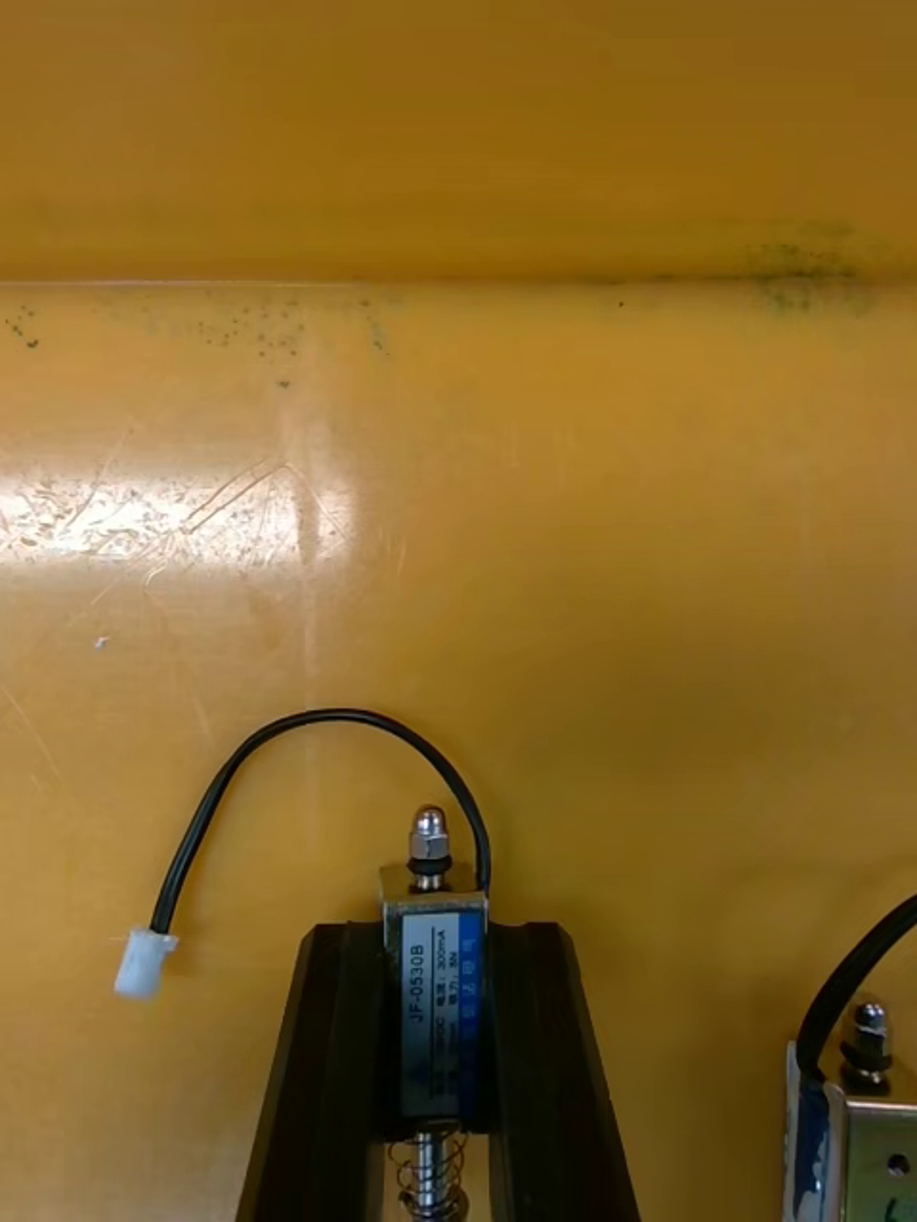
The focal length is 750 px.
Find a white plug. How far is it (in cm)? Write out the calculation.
Pixel: (144, 959)
Edges: (133, 998), (155, 931)
Size in the image = √((155 - 133)² + (998 - 931)²) = 71 px
Physical size ≈ 1.1 cm
Depth = focal length × physical size / size in the image = 750 × 1.1 / 71 = 11.6 cm
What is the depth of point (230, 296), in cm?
11.3
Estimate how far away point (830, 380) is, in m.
0.115
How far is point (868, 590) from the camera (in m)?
0.114
